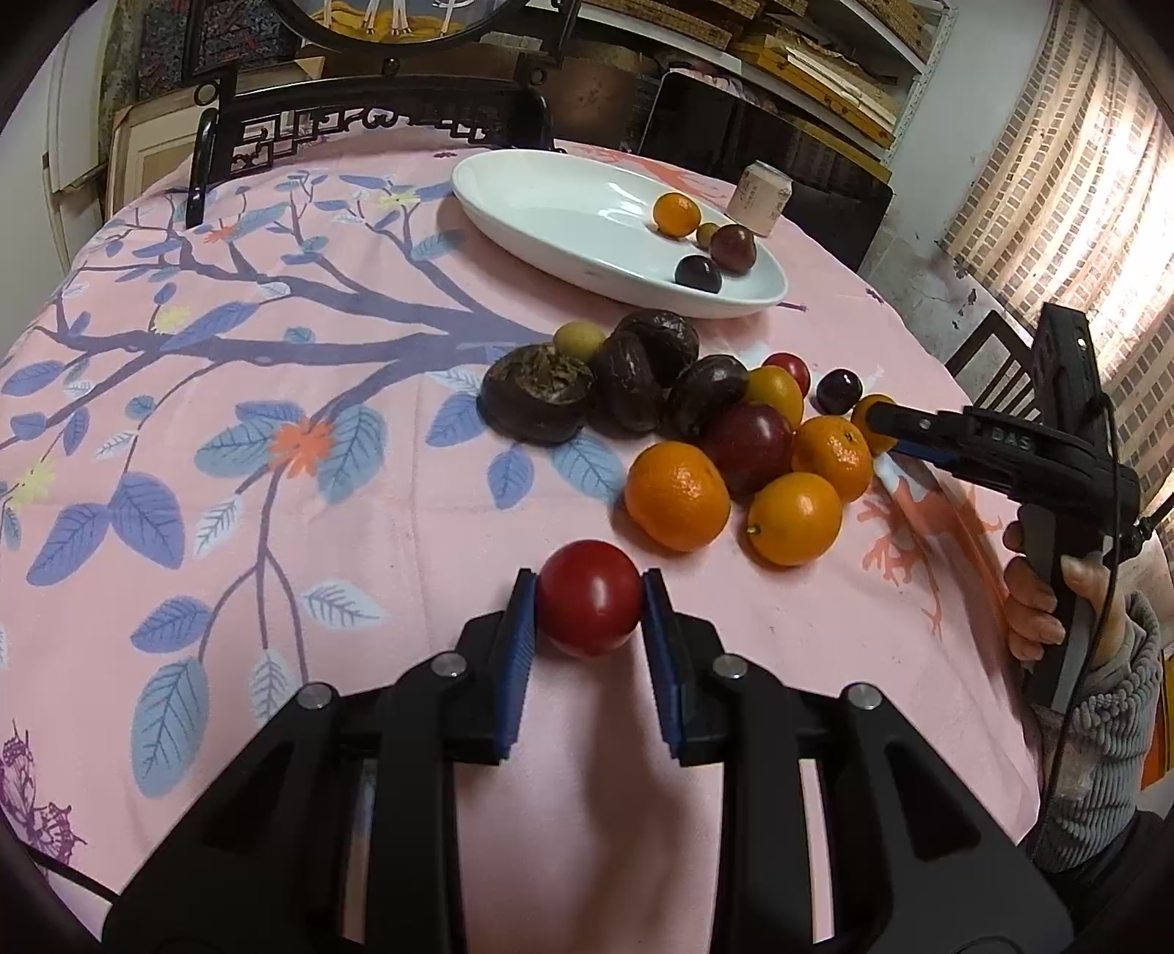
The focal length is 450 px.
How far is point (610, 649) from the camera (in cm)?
11.1
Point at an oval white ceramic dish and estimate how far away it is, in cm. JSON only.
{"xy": [558, 221], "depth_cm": 30.3}
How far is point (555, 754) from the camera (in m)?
0.10
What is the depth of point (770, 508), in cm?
15.5
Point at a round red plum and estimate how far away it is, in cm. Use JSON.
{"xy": [591, 596], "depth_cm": 10.9}
